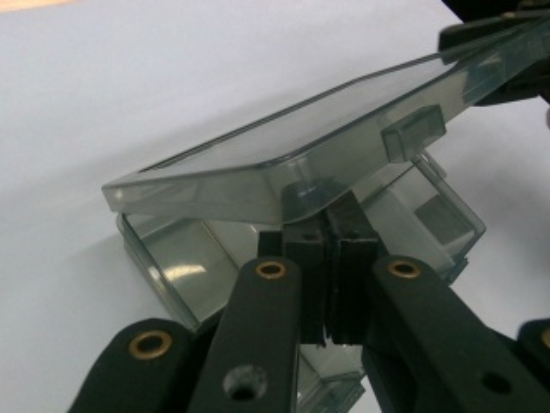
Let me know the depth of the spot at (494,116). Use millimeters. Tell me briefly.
From the viewpoint of this photo, the spot at (494,116) is 404 millimeters away.
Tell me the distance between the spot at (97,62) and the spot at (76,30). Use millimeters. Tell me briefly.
The estimated distance from the spot at (76,30) to the spot at (97,62) is 33 millimeters.
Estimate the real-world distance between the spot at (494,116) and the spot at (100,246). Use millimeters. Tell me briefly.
The real-world distance between the spot at (494,116) and the spot at (100,246) is approximately 408 millimeters.
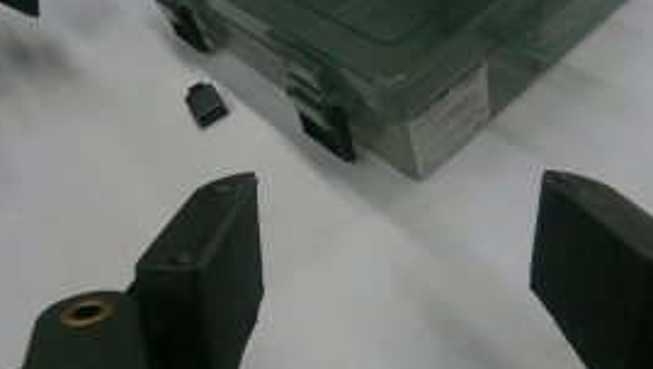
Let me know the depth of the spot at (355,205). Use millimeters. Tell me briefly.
From the viewpoint of this photo, the spot at (355,205) is 185 millimeters away.
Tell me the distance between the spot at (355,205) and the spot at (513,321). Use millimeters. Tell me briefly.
The estimated distance from the spot at (513,321) to the spot at (355,205) is 68 millimeters.
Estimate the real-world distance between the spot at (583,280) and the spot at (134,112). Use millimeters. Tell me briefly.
The real-world distance between the spot at (583,280) and the spot at (134,112) is approximately 227 millimeters.
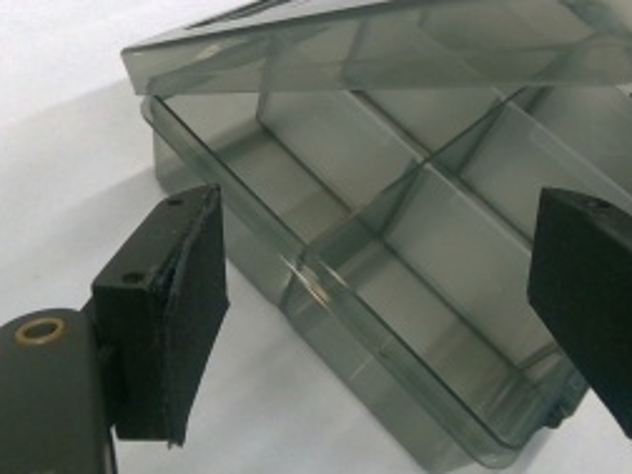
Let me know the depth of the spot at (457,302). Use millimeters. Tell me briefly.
From the viewpoint of this photo, the spot at (457,302) is 176 millimeters away.
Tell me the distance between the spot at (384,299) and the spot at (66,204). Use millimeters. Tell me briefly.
The estimated distance from the spot at (66,204) to the spot at (384,299) is 104 millimeters.
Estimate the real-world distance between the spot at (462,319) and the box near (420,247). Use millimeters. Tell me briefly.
The real-world distance between the spot at (462,319) and the box near (420,247) is approximately 28 millimeters.
